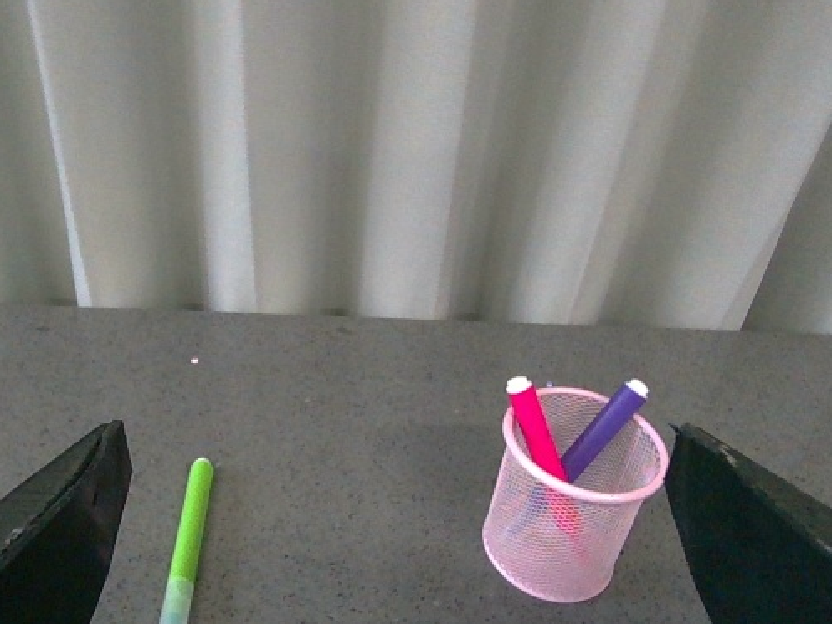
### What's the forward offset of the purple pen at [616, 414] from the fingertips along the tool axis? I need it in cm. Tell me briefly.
Around 20 cm forward.

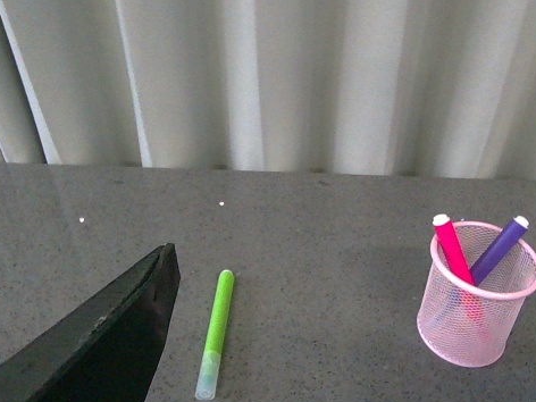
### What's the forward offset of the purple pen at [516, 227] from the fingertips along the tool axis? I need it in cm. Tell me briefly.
Around 20 cm forward.

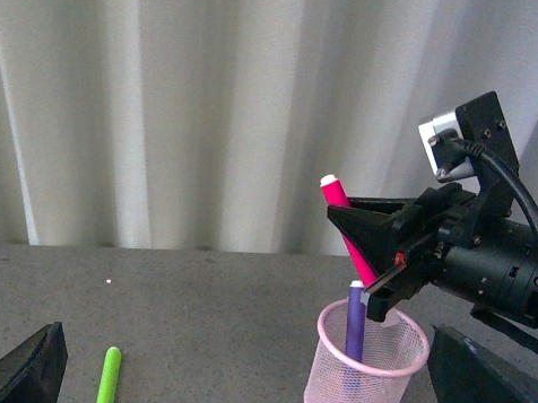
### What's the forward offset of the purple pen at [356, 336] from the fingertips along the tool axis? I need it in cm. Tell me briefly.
Around 22 cm forward.

